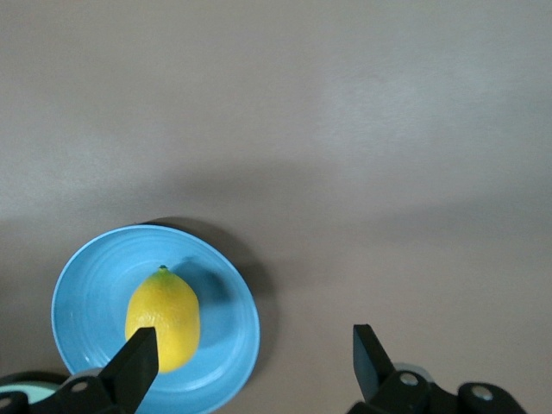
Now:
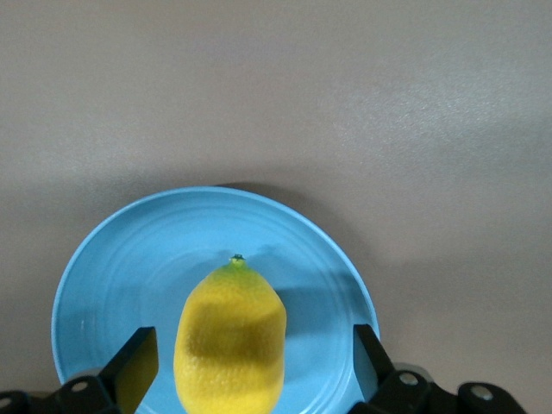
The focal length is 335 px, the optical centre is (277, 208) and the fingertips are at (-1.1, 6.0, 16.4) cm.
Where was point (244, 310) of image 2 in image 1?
[163, 300]
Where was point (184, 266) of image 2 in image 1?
[136, 274]
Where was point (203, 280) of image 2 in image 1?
[141, 283]
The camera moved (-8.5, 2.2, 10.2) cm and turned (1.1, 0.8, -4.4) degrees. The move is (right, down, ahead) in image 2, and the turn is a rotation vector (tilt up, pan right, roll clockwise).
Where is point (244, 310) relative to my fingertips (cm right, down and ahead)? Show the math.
Match in image 1: (163, 300)
Lens distortion: small
Corrected for the turn = (163, 300) rotated by (-1.1, -0.8, 4.4) degrees = (150, 298)
Shift in x = 150 - 244 = -94 px
Pixels from centre = 150 - 277 = -127 px
Depth = (focal length · move right - pixels from centre · move ahead) / shift = (335 · (-8.5) - (-127) · 10.2) / (-94) = (-2847.5 - (-1295.4)) / (-94) = -1552.1 / (-94) = 16.5 cm
Right of the camera = (x - centre x) · depth / focal length = (244 - 277) · 16.5 / 335 = -1.6 cm
Down from the camera = (y - centre y) · depth / focal length = (310 - 208) · 16.5 / 335 = 5.0 cm
Offset = (right, down, depth) - fingertips = (-1.6, 5.0, 16.5) - (-1.1, 6.0, 16.4) = (-0.5, -1.0, 0.1) cm
If I closed now, would that point be between the fingertips? yes
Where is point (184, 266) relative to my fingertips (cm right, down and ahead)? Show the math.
Match in image 1: (136, 274)
Lens distortion: small
Corrected for the turn = (136, 274) rotated by (-1.1, -0.8, 4.4) degrees = (125, 270)
Shift in x = 125 - 184 = -59 px
Pixels from centre = 125 - 277 = -152 px
Depth = (focal length · move right - pixels from centre · move ahead) / shift = (335 · (-8.5) - (-152) · 10.2) / (-59) = (-2847.5 - (-1550.4)) / (-59) = -1297.1 / (-59) = 22.0 cm
Right of the camera = (x - centre x) · depth / focal length = (184 - 277) · 22.0 / 335 = -6.1 cm
Down from the camera = (y - centre y) · depth / focal length = (266 - 208) · 22.0 / 335 = 3.8 cm
Offset = (right, down, depth) - fingertips = (-6.1, 3.8, 22.0) - (-1.1, 6.0, 16.4) = (-5.0, -2.2, 5.6) cm
If I closed now, would that point be between the fingertips? no
